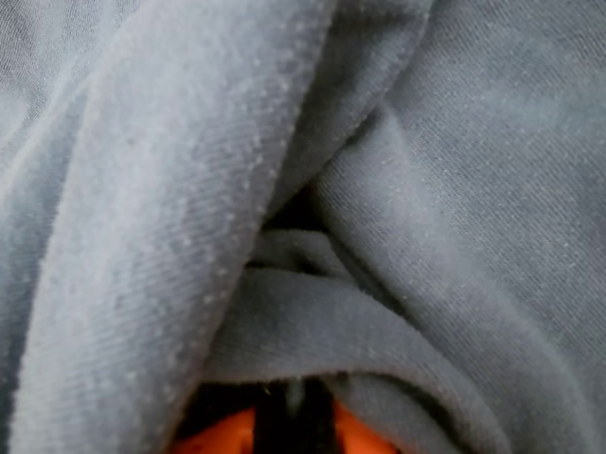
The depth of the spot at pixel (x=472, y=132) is 0.069 m.
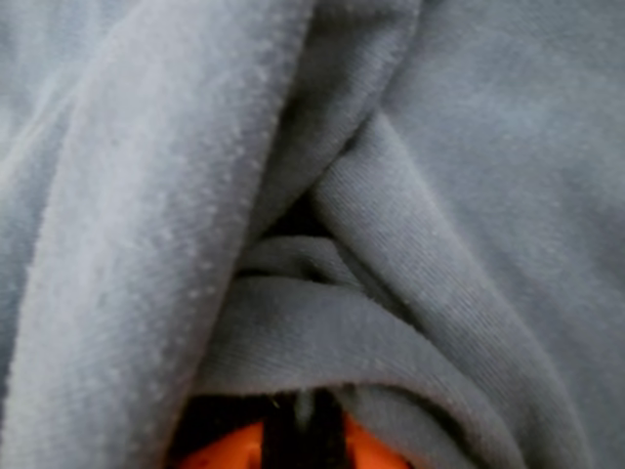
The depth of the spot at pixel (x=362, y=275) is 0.080 m.
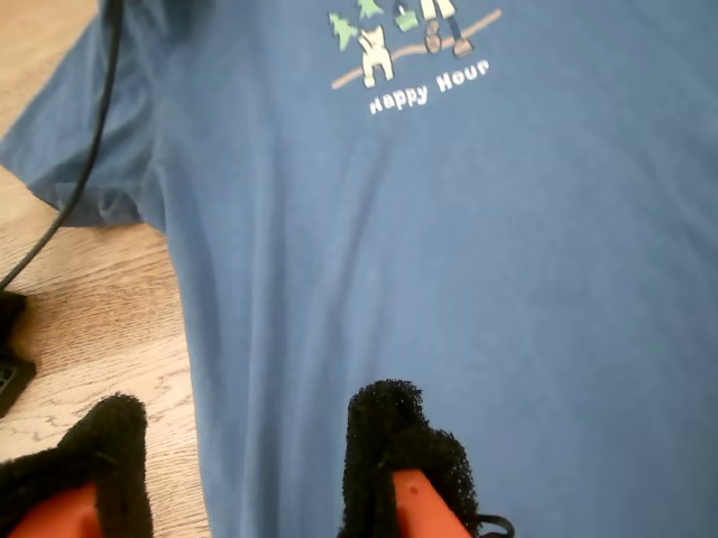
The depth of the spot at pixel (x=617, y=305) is 0.199 m.
